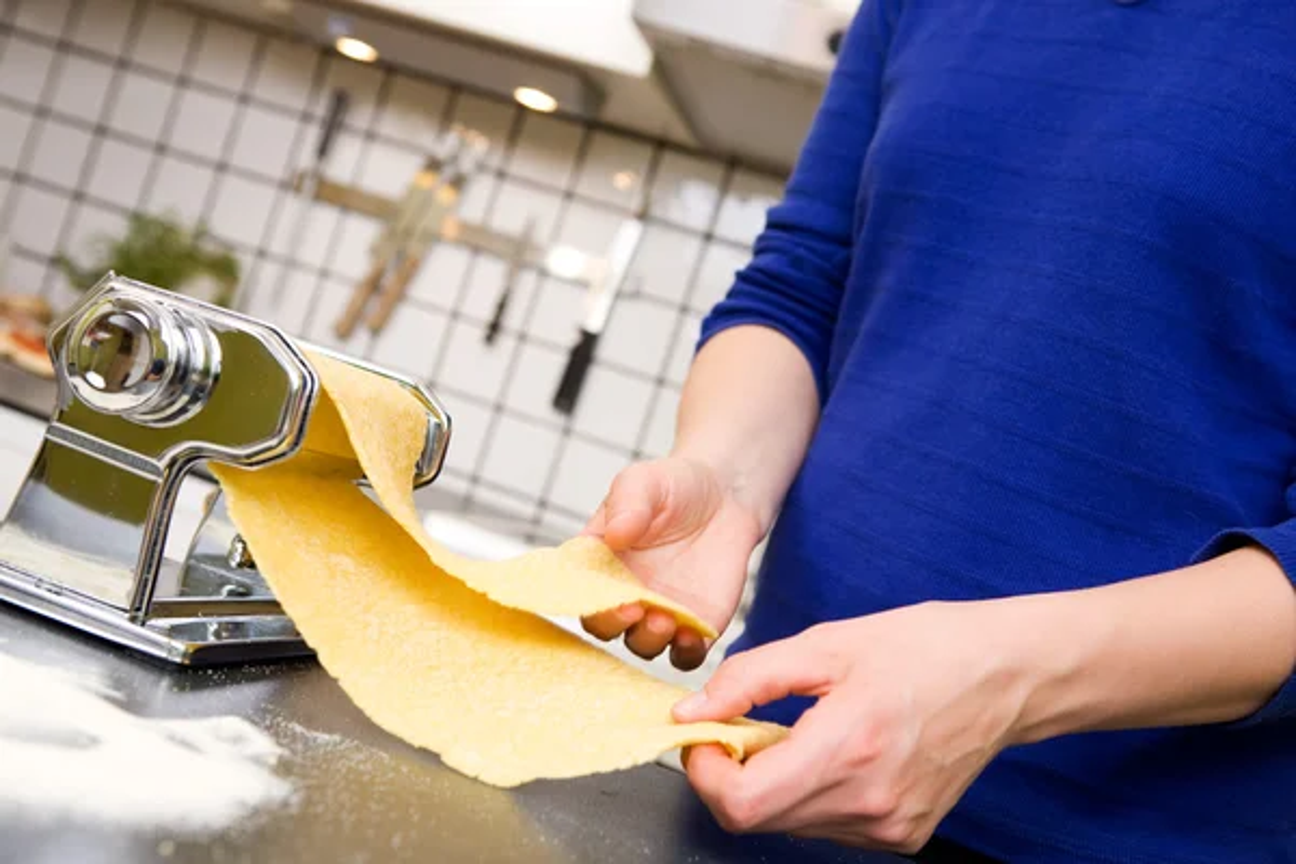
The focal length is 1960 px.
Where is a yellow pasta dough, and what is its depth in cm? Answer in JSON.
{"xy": [454, 616], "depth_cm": 107.4}
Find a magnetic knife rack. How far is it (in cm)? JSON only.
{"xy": [471, 240], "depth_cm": 239.7}
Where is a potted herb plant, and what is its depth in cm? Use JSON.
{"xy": [160, 260], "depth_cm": 236.5}
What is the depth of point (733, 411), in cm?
127.2
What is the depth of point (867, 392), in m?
1.270
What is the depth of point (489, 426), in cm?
238.1
